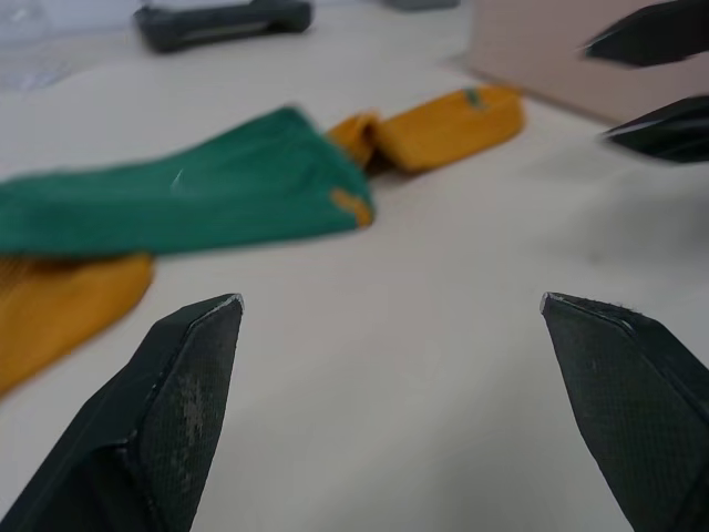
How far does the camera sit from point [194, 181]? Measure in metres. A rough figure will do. I'd say 0.22 metres.
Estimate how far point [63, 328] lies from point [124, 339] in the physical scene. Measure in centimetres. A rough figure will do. Close to 2 centimetres.
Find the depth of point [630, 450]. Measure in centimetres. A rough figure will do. I'd estimate 7 centimetres.
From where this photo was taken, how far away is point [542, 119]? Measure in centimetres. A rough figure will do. 31 centimetres, roughly.
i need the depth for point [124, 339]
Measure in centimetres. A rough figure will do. Depth: 16 centimetres.
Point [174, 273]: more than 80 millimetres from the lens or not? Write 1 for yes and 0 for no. 1
